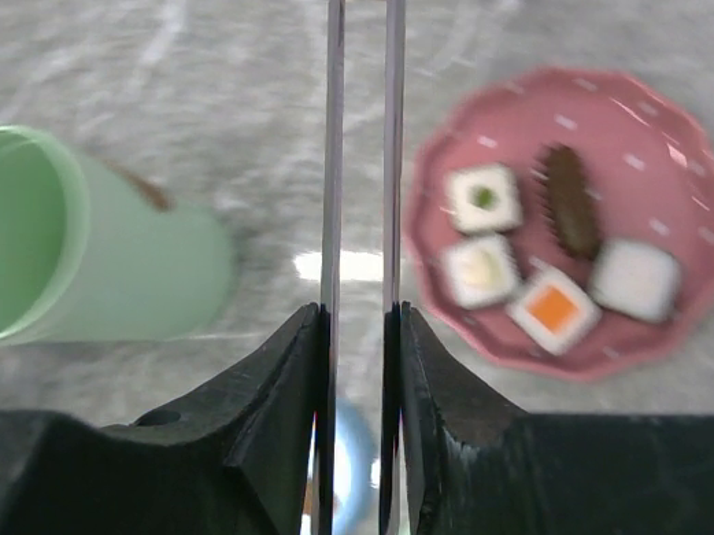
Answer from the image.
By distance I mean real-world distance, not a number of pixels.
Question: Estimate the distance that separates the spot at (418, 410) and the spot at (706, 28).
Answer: ~38.6 cm.

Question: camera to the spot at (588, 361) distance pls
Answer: ~31.9 cm.

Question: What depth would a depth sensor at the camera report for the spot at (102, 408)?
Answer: ~40.9 cm.

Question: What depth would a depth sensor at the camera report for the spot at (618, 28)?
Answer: ~35.4 cm.

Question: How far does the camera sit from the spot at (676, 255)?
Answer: ~32.1 cm.

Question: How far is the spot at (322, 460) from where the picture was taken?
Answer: ~12.8 cm.

